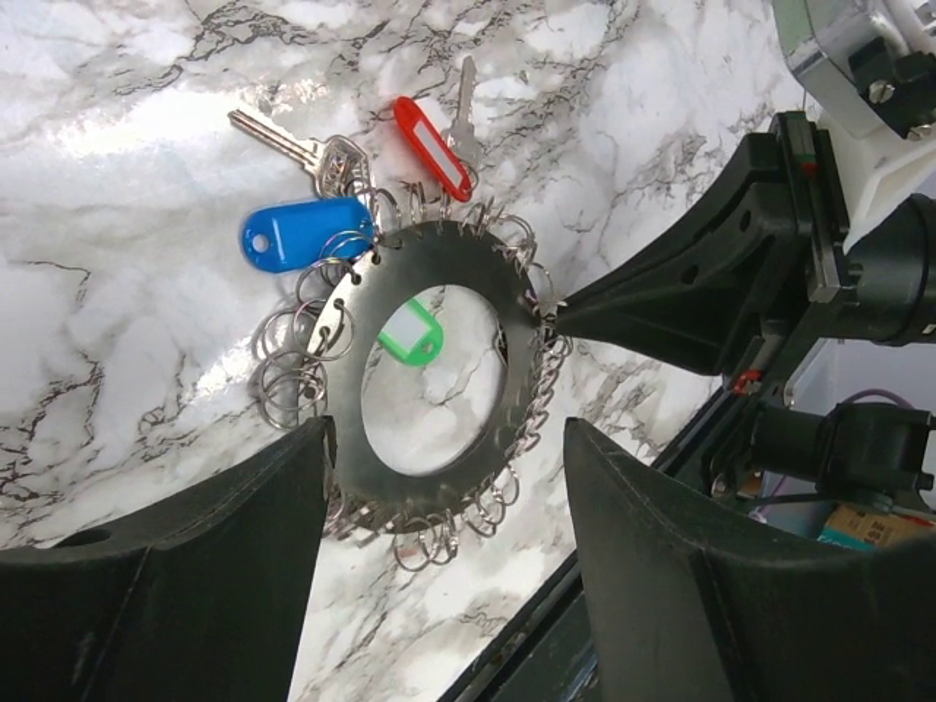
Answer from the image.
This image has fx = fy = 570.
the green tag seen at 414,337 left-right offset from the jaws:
left: 0.018 m
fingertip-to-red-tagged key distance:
0.132 m
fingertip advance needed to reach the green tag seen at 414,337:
0.082 m
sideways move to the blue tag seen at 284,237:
left: 0.058 m
